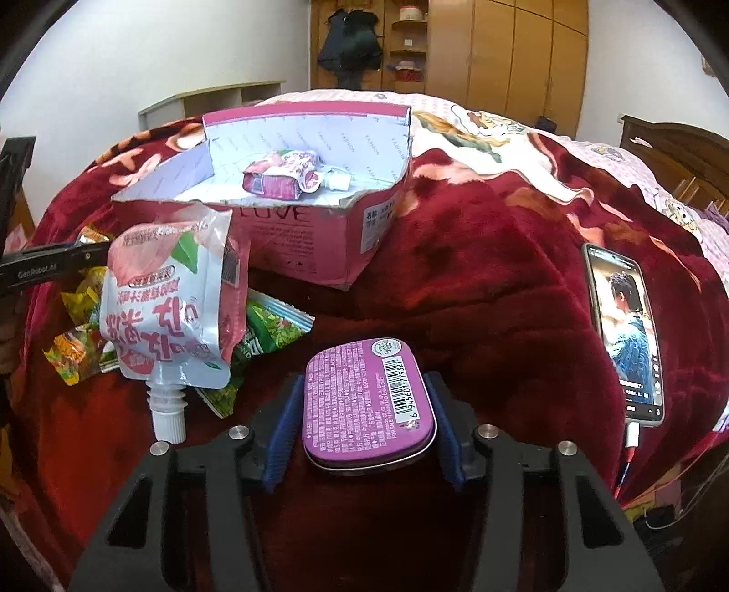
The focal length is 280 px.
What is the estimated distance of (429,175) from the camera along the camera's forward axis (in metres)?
0.248

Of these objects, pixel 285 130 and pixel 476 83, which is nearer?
pixel 285 130

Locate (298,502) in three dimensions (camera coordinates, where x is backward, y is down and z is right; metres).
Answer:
(-0.081, 0.071, -0.024)

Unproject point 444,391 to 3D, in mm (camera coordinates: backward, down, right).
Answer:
(-98, 32, 29)

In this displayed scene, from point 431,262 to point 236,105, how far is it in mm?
1972

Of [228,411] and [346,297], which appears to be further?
[346,297]

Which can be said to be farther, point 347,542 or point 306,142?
point 306,142

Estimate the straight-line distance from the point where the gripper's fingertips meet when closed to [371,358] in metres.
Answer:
0.024

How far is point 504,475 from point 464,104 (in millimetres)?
2957

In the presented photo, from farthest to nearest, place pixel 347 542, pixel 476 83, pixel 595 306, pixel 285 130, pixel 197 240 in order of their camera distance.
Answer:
pixel 476 83 → pixel 285 130 → pixel 595 306 → pixel 197 240 → pixel 347 542

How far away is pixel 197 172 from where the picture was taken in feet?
0.965

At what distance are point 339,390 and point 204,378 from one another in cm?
5.5

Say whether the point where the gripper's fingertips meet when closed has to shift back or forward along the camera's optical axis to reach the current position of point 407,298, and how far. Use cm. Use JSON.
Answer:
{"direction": "forward", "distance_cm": 2.7}

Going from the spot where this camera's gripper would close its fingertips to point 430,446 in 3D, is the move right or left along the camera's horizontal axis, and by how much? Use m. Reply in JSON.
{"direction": "right", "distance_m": 0.020}

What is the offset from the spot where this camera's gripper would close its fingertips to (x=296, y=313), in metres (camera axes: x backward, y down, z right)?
(-0.003, -0.033, -0.034)

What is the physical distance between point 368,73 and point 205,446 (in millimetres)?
3597

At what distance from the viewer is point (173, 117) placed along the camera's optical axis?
96.9 centimetres

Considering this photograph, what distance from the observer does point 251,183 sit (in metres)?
0.230

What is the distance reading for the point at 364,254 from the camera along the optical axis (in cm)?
16.4

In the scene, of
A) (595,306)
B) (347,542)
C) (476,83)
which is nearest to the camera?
(347,542)

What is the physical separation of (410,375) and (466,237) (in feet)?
0.343

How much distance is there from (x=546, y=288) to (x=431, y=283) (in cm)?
6.7

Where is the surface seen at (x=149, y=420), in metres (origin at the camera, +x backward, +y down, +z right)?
(-0.097, 0.056, -0.105)

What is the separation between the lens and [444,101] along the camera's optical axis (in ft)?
2.508

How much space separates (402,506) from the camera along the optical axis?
0.079 meters

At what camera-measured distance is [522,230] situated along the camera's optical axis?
5.36 inches

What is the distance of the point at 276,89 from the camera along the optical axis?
1.669 m
